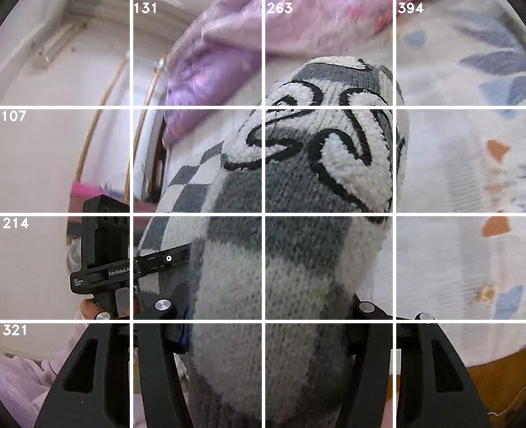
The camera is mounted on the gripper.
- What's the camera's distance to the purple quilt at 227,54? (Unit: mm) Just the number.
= 660
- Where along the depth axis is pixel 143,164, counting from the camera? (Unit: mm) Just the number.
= 1853
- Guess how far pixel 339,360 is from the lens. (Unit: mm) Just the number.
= 61
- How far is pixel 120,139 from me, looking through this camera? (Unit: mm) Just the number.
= 1642
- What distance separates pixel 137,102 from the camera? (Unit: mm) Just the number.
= 1801
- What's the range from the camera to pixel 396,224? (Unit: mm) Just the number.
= 305
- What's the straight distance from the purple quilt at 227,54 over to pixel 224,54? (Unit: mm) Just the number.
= 35
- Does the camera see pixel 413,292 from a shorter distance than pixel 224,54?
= yes
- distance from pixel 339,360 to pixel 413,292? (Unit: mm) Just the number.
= 298
